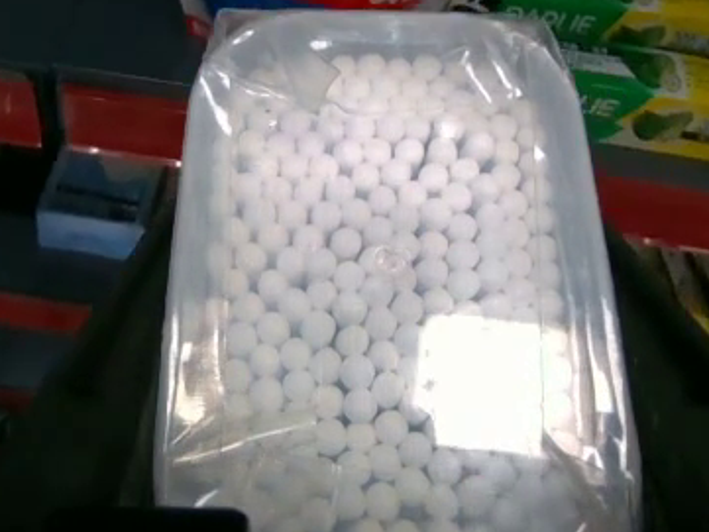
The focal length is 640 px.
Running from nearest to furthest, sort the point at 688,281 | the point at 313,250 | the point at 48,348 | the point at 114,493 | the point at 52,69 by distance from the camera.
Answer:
the point at 114,493 → the point at 313,250 → the point at 52,69 → the point at 688,281 → the point at 48,348

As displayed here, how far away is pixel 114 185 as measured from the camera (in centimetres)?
73.2

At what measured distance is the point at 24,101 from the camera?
340 millimetres

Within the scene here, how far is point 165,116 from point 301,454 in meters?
0.29

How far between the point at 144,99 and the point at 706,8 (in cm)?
31.6

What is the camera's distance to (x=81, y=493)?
0.232ft

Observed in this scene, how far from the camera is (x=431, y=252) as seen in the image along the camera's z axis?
0.10 metres

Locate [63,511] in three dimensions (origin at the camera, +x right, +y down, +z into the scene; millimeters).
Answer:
(-30, 26, 68)

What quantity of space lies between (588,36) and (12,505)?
37.8 centimetres

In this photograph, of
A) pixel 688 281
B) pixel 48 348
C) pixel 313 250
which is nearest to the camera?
pixel 313 250

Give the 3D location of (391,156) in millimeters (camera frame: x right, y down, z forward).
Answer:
(6, -17, 98)

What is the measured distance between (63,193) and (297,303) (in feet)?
2.32

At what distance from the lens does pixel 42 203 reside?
707mm

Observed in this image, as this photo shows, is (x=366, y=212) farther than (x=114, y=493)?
Yes

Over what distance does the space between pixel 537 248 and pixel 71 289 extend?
28.04 inches

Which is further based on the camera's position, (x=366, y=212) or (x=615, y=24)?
(x=615, y=24)

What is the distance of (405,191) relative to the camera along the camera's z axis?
9.7 cm

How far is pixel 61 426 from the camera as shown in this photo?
0.08 meters

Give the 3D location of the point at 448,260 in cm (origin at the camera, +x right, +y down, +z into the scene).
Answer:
(1.4, -0.1, 9.5)

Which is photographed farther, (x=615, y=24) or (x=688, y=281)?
(x=688, y=281)

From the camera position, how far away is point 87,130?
352 millimetres

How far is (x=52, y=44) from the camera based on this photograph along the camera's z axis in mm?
343

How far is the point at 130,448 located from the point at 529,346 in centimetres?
5.4
